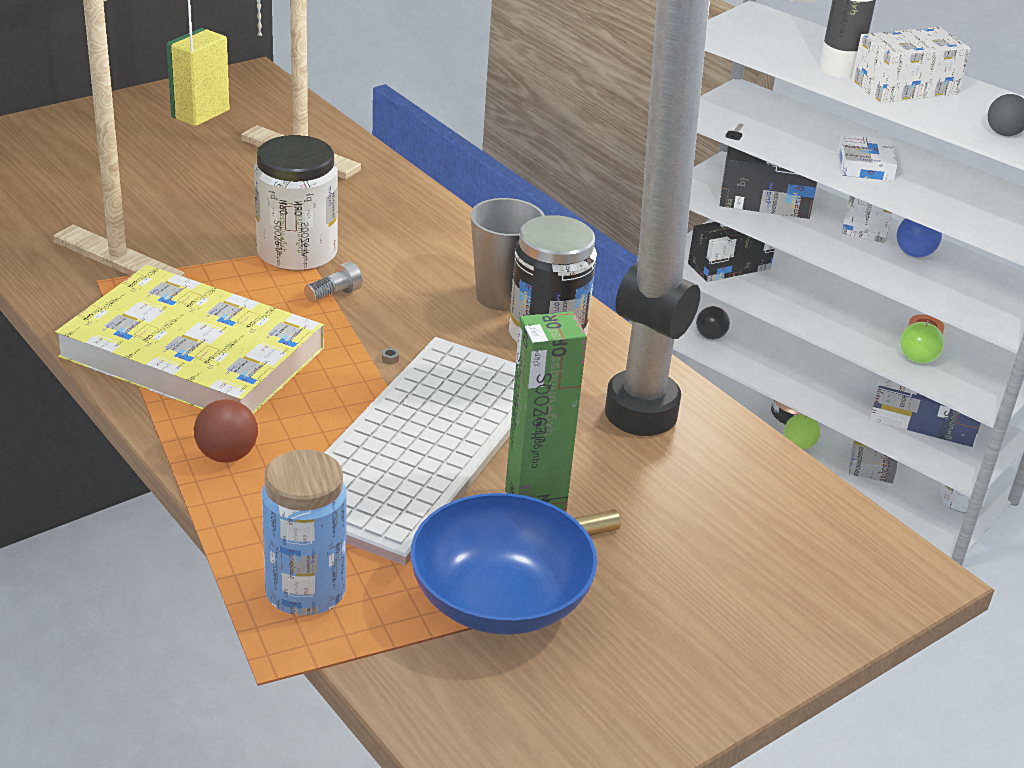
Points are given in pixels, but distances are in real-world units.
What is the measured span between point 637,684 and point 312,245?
2.144ft

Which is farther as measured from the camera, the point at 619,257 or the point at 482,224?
the point at 619,257

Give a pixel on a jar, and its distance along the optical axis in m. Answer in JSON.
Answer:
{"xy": [552, 270], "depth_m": 1.478}

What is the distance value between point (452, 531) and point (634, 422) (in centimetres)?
24.4

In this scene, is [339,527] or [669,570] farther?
[669,570]

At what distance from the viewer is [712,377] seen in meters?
2.70

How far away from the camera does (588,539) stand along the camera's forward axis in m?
1.24

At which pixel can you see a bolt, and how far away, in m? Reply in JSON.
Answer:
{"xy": [335, 282], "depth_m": 1.579}

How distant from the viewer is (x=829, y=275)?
2.51m

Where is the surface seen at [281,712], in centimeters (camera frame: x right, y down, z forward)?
(-30.7, 43.8, 201.5)

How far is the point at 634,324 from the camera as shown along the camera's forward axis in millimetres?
1398

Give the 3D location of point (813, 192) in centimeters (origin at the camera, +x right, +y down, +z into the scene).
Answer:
(46.9, -29.8, 235.6)

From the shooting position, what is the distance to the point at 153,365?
142.6 cm

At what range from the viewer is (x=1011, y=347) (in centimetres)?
212.4

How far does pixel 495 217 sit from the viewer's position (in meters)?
1.60

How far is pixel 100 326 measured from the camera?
4.827 feet

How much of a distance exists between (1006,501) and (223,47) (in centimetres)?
150.6

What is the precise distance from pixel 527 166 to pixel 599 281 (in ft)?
1.64

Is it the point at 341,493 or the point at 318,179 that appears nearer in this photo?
the point at 341,493
